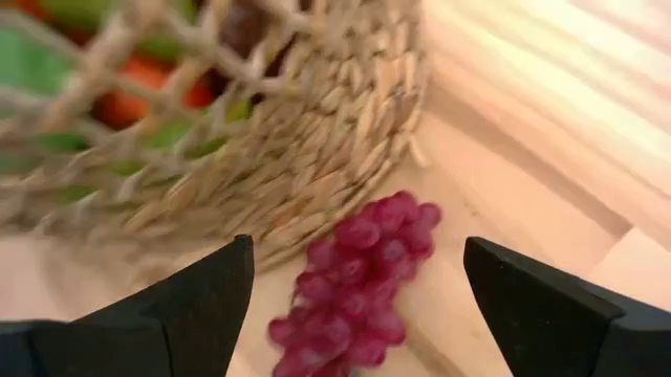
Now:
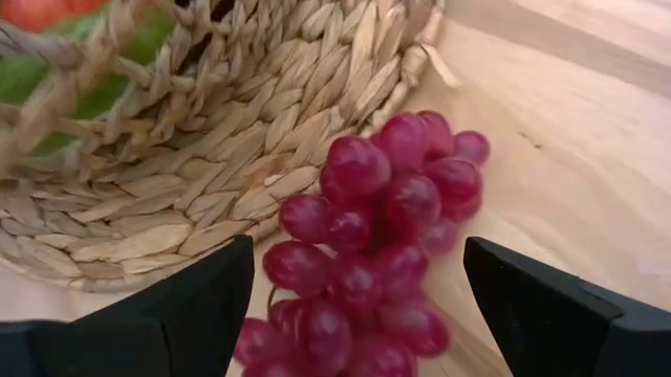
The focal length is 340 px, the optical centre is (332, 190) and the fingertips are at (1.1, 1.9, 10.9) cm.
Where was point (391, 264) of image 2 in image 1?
[374, 291]
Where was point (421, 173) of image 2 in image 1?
[399, 235]
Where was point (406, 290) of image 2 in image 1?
[383, 307]
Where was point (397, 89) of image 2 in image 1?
[386, 163]
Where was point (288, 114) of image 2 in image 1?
[307, 171]
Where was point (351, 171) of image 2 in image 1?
[357, 235]
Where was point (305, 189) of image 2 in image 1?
[317, 229]
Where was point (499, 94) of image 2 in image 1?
[453, 174]
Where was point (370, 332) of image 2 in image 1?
[361, 331]
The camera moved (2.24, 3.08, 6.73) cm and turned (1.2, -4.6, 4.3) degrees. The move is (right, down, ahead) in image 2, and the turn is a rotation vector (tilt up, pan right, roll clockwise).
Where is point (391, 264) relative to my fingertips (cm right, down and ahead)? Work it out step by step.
Same point in image 1: (374, 291)
Lens distortion: small
Without the rotation = (374, 291) rotated by (-1.2, 4.6, -4.3) degrees = (410, 296)
Shift in y = 296 − 264 = 32 px
Pixels from centre = 296 − 190 = 106 px
Depth = (focal length × move down − pixels from centre × move ahead) / shift = (340 × 3.08 − 106 × 6.73) / 32 = (1047.2 − 713.38) / 32 = 333.82 / 32 = 10.4 cm
Right of the camera = (x − centre x) × depth / focal length = (391 − 332) × 10.4 / 340 = 1.8 cm
Down from the camera = (y − centre y) × depth / focal length = (264 − 190) × 10.4 / 340 = 2.3 cm
From the fingertips = (right, down, depth) − fingertips = (1.8, 2.3, 10.4) − (1.1, 1.9, 10.9) = (0.7, 0.4, -0.5) cm
Between the fingers? yes
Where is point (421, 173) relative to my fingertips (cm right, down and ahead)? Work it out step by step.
Same point in image 1: (399, 235)
Lens distortion: small
Without the rotation = (399, 235) rotated by (-1.2, 4.6, -4.3) degrees = (432, 237)
Shift in y = 237 − 173 = 64 px
Pixels from centre = 237 − 190 = 47 px
Depth = (focal length × move down − pixels from centre × move ahead) / shift = (340 × 3.08 − 47 × 6.73) / 64 = (1047.2 − 316.31) / 64 = 730.89 / 64 = 11.4 cm
Right of the camera = (x − centre x) × depth / focal length = (421 − 332) × 11.4 / 340 = 3.0 cm
Down from the camera = (y − centre y) × depth / focal length = (173 − 190) × 11.4 / 340 = -0.6 cm
From the fingertips = (right, down, depth) − fingertips = (3.0, -0.6, 11.4) − (1.1, 1.9, 10.9) = (1.9, -2.5, 0.5) cm
Between the fingers? no
